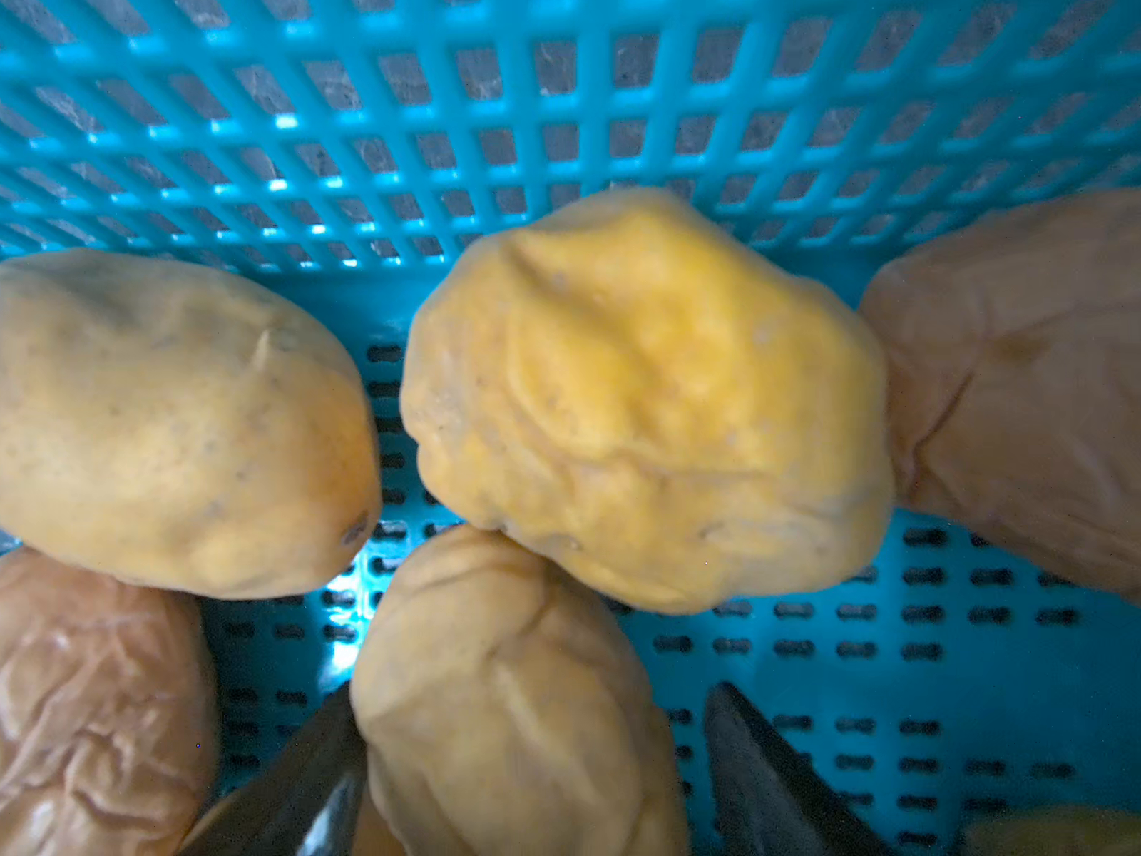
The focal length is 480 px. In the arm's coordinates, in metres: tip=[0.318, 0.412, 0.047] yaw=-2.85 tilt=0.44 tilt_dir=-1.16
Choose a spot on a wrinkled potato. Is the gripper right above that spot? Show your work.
Wrinkled potato: pixel (495, 750)
Going straight down, the gripper lands at: (550, 702)
Error right in the picture ≈ -0.007 m
Error up in the picture ≈ 0.007 m (measured parallel to the ground, though from here the point appears below the landing spot)
Picture right, in the arm's axes = (cos(yaw), sin(yaw)) = (cos(-2.85), sin(-2.85)) = (-0.958, -0.287)
Picture up, in the arm's axes = (-sin(yaw), cos(yaw)) = (0.287, -0.958)
Move = error right · picture right + error up · picture up = -0.007 · (-0.958, -0.287) + 0.007 · (0.287, -0.958) = (0.009, -0.005) m
New position = tip + move = (0.318, 0.412) + (0.009, -0.005) = (0.327, 0.407) m
Distance to move = √(0.009² + (-0.005)²) = 0.010 m
Lined up (within 0.02 m)? 0.010 < 0.02, so yes
